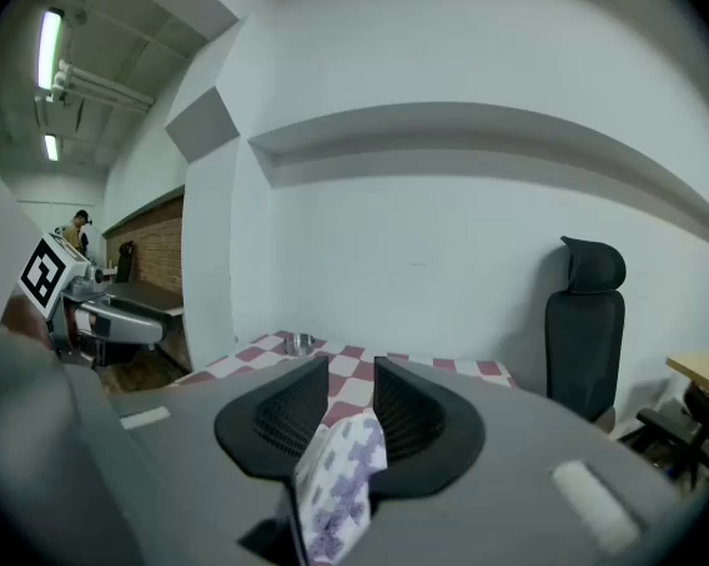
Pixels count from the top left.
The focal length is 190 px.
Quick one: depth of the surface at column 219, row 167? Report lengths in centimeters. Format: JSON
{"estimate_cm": 52.4}
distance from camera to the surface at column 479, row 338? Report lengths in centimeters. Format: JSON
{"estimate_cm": 53.0}
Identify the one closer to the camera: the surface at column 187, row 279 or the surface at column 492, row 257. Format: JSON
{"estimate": "surface at column 492, row 257"}
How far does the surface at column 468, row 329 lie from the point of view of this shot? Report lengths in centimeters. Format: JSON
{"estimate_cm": 53.8}
